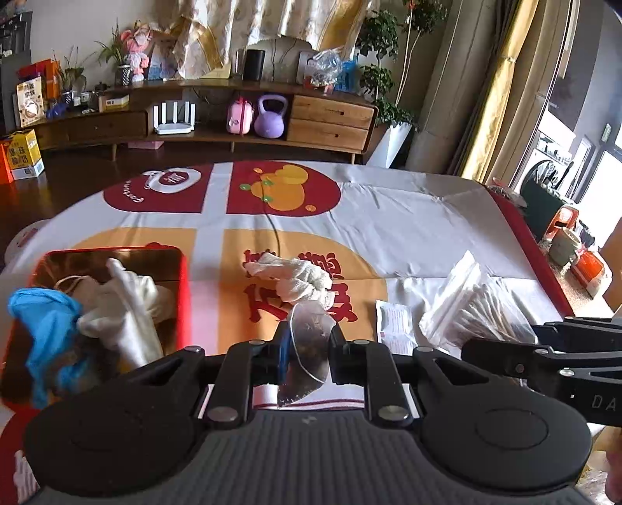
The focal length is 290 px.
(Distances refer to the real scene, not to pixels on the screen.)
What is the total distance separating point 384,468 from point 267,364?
6.2 centimetres

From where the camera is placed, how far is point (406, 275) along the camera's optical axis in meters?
0.413

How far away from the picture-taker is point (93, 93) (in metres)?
1.203

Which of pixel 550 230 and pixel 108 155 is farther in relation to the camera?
pixel 108 155

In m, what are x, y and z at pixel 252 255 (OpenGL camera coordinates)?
(-0.074, 0.005, -0.386)

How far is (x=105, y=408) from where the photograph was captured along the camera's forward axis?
0.164ft

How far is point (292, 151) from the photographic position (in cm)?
172.3

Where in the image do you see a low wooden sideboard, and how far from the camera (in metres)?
[330,117], 1.572 metres

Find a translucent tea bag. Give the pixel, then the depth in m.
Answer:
[311, 334], 0.137 m

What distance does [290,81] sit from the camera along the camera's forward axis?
167.3 cm

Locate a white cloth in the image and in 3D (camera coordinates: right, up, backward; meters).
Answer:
(124, 311), at (-0.149, -0.043, -0.201)

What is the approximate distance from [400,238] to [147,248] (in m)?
0.390

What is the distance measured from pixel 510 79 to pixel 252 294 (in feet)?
6.431

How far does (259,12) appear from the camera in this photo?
121.5 centimetres

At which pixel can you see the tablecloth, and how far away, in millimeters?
(407,218), 544 millimeters

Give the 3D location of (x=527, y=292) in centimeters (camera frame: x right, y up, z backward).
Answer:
(42.2, -6.4, -44.1)

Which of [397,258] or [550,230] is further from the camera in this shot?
[550,230]

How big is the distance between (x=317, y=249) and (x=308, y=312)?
0.281 m

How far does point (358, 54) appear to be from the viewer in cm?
151.9

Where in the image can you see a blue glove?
[43,323]

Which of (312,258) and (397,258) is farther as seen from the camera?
(397,258)

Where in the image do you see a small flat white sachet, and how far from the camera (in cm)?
(394,326), 33.4 cm

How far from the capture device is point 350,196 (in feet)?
1.835
